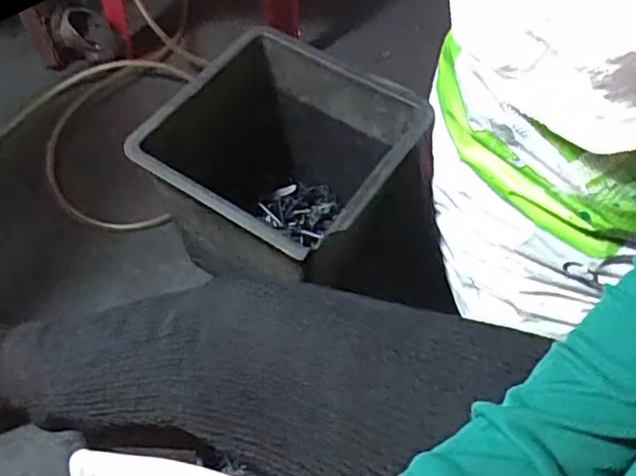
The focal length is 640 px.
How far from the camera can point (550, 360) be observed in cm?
37.8

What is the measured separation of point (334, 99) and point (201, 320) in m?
0.425

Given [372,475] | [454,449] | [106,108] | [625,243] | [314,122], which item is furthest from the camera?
[106,108]

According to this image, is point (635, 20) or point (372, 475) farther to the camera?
point (635, 20)

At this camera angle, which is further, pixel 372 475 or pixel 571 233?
pixel 571 233

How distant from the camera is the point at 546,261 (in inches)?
26.13

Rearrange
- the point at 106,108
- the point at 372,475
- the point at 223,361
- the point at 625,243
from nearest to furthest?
1. the point at 372,475
2. the point at 223,361
3. the point at 625,243
4. the point at 106,108

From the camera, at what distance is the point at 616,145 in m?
0.478

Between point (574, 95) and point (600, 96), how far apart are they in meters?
0.027

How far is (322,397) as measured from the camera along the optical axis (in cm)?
43.4

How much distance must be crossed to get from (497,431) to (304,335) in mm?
151

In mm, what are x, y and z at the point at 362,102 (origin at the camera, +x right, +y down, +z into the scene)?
(55, -169, 800)

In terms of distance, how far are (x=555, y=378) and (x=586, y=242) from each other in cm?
27.9

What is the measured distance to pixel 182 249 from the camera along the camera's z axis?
86.2cm

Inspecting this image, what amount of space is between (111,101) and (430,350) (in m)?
0.896

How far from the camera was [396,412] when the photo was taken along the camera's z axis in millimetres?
418

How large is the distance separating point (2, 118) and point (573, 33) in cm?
92.1

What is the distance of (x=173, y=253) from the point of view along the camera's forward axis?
2.852 ft

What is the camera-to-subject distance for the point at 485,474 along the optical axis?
1.123 feet

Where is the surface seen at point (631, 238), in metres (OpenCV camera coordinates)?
(0.282, 0.000, 0.576)

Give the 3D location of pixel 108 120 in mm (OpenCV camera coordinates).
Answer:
(-378, -212, 1155)

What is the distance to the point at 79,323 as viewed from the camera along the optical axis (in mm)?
631

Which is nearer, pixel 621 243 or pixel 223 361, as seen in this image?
pixel 223 361
